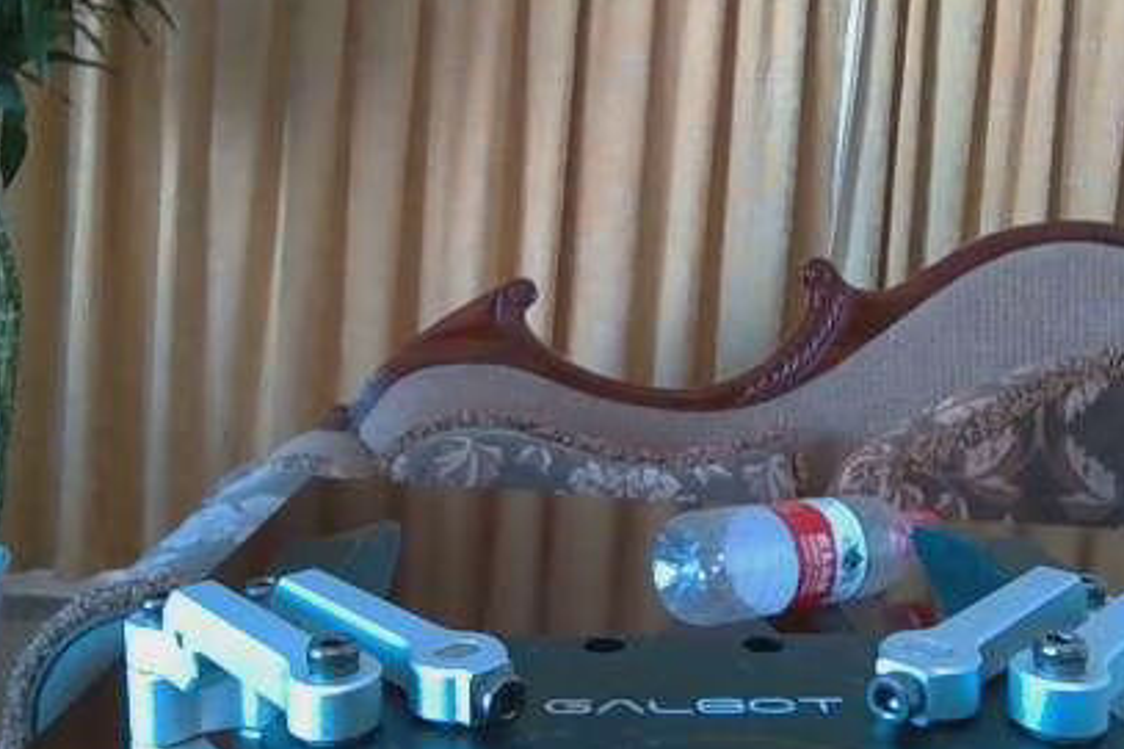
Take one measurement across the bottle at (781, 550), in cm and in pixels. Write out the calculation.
Real span ≈ 6.4 cm
Endpoints: (776, 503), (789, 616)
Span in the image = √((789 − 776)² + (616 − 503)²) = 114 px
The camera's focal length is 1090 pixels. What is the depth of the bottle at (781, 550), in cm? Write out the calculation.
Distance = focal length × real span ÷ span in the image = 1090 × 6.4 ÷ 114 = 61.2 cm
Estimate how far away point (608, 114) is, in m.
2.51
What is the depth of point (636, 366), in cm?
254.8
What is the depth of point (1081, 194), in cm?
259.5
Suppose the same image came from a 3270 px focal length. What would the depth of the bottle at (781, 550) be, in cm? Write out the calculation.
Distance = focal length × real span ÷ span in the image = 3270 × 6.4 ÷ 114 = 183.6 cm
